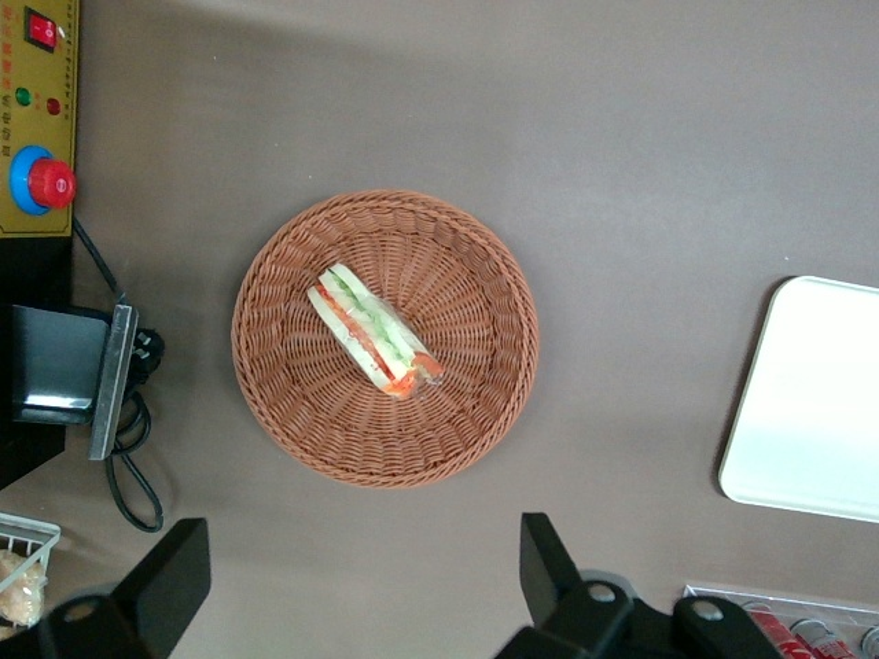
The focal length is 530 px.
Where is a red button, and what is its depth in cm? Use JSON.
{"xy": [54, 183], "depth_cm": 45.0}
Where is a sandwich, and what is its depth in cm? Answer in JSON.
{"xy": [374, 334], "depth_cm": 45.7}
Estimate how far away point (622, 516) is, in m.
0.62
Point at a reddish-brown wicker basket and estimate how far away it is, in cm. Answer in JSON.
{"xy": [275, 412], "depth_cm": 52.8}
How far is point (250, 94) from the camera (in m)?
0.51
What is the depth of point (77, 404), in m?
0.50
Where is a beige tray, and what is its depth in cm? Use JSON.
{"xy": [811, 398], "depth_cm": 59.5}
